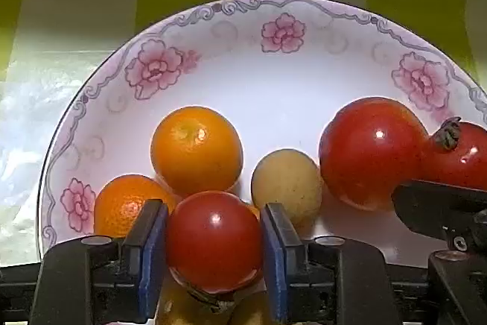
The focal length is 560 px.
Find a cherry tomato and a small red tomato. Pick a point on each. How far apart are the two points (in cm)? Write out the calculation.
Cherry tomato: pixel (463, 155), depth ≈ 16.3 cm
Small red tomato: pixel (371, 148), depth ≈ 18.1 cm
Difference across the image ≈ 2.6 cm
Depth difference = 18.1 - 16.3 = 1.8 cm
Straight-line distance = √(difference across the image² + depth difference²) = √(2.6² + 1.8²) = 3.2 cm
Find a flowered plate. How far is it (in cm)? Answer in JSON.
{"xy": [277, 64], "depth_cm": 23.3}
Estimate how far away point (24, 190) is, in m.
0.206
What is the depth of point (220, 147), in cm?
19.0
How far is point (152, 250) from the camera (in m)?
0.115
